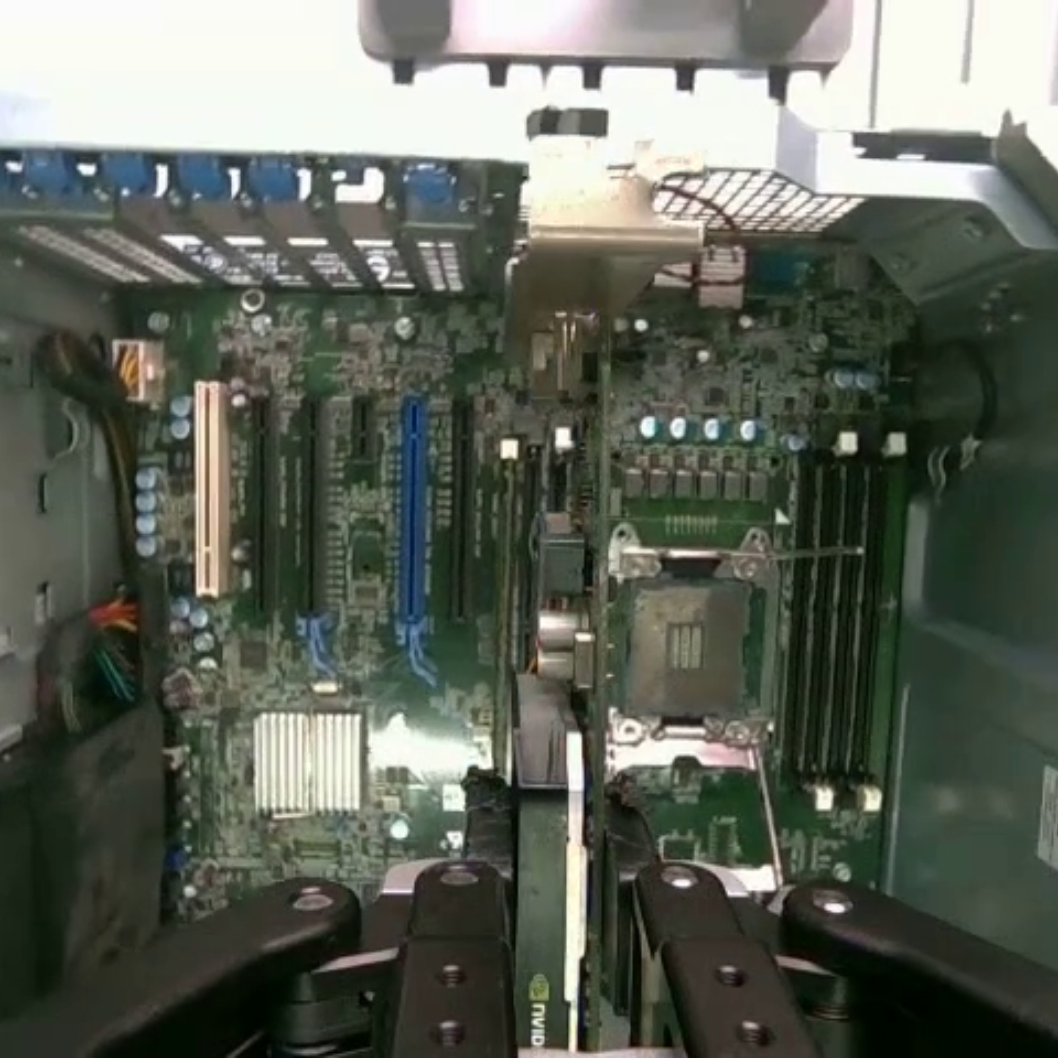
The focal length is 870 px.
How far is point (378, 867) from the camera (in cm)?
37.3
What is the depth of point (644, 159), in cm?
20.5
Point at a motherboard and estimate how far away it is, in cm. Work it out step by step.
Position in the image: (369, 505)
Edge pixels: (145, 604), (897, 563)
Span in the image = √((897 - 145)² + (604 - 563)²) = 753 px
Physical span ≈ 31.2 cm
Distance from the camera = focal length · physical span / span in the image = 870 · 31.2 / 753 = 36.0 cm
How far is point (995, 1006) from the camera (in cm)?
8.1
